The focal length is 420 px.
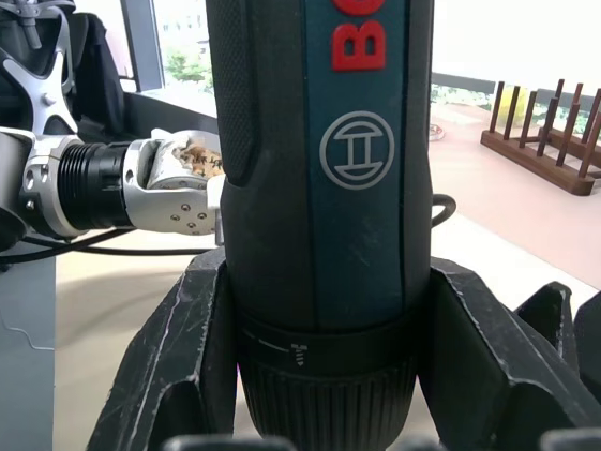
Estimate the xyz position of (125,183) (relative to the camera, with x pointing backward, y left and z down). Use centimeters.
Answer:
(-24.2, 10.2, -2.5)

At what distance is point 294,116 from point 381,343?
0.140 ft

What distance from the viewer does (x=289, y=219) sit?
0.214 feet

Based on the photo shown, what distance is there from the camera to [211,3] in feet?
0.206

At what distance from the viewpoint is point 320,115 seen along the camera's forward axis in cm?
6.1

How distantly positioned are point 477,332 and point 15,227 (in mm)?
264

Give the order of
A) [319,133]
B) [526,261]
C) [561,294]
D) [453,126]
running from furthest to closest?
[453,126], [526,261], [561,294], [319,133]

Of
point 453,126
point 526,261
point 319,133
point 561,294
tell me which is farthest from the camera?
point 453,126

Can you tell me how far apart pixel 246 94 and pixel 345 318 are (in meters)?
0.040

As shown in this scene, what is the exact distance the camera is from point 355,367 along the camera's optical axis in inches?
2.95

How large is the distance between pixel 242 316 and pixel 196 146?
192 millimetres

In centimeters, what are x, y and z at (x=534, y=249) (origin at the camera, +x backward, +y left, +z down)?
(-37.0, -21.0, 2.1)

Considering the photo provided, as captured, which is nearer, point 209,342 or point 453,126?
point 209,342

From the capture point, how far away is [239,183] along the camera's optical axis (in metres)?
0.068

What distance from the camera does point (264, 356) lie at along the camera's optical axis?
0.078m

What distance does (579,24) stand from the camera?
0.735 metres

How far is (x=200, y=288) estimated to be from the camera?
0.075m

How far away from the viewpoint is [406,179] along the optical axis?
6.6 centimetres

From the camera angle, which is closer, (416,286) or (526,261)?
(416,286)

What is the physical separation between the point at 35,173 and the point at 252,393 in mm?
218

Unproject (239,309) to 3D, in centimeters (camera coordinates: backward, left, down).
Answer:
(-8.0, 1.1, 1.6)

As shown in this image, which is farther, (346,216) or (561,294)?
(561,294)

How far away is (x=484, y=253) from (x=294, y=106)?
348 mm
